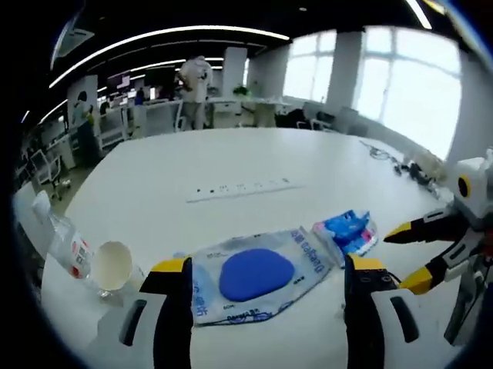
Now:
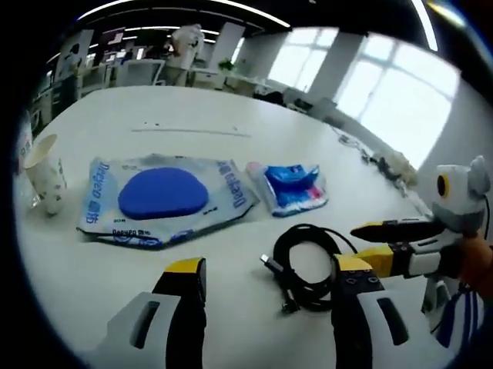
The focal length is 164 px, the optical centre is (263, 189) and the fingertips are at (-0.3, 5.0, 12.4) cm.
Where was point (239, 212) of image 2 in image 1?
[320, 276]
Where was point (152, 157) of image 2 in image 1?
[233, 241]
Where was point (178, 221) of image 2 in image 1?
[276, 295]
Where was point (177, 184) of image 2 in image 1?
[265, 264]
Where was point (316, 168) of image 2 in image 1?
[367, 214]
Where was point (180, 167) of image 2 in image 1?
[262, 246]
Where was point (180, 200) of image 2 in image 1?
[273, 277]
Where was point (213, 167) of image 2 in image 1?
[289, 238]
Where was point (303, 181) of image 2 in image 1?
[358, 230]
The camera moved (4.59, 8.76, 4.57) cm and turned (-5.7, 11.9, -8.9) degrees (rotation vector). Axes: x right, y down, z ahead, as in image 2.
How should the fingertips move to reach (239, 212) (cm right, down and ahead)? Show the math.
In image 1: (320, 276)
Lens distortion: too large to triangulate
Depth ~ 18.3 cm
Right of the camera = (x - centre x) * depth / focal length = (239 - 263) * 18.3 / 164 = -2.7 cm
Down from the camera = (y - centre y) * depth / focal length = (212 - 189) * 18.3 / 164 = 2.6 cm
Offset = (right, down, depth) - fingertips = (-2.7, 2.6, 18.3) - (-0.3, 5.0, 12.4) = (-2.4, -2.4, 5.9) cm
Between the fingers? no
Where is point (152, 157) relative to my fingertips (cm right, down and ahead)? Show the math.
In image 1: (233, 241)
Lens distortion: too large to triangulate
Depth ~ 18.3 cm
Right of the camera ~ -15.2 cm
Down from the camera ~ -4.4 cm
Offset = (right, down, depth) - fingertips = (-15.2, -4.4, 18.3) - (-0.3, 5.0, 12.4) = (-14.9, -9.4, 5.9) cm
Between the fingers? no
